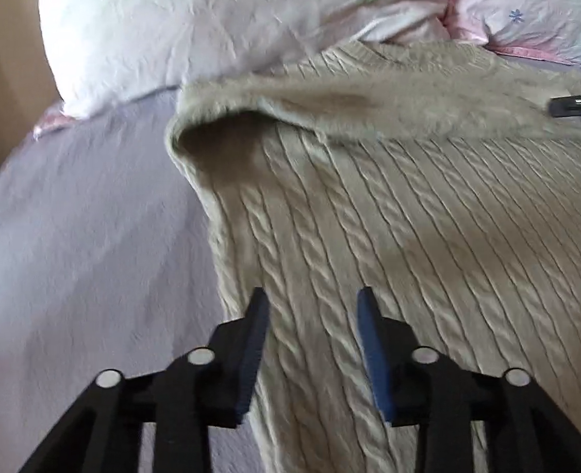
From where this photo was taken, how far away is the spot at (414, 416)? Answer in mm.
approximately 65 mm
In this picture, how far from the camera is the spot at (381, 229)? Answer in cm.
approximately 17.5 cm
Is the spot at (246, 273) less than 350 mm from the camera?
yes
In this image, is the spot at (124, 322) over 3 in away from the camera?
yes
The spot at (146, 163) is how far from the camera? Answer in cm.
approximately 24.0 cm
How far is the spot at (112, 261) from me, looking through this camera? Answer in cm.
approximately 18.4 cm
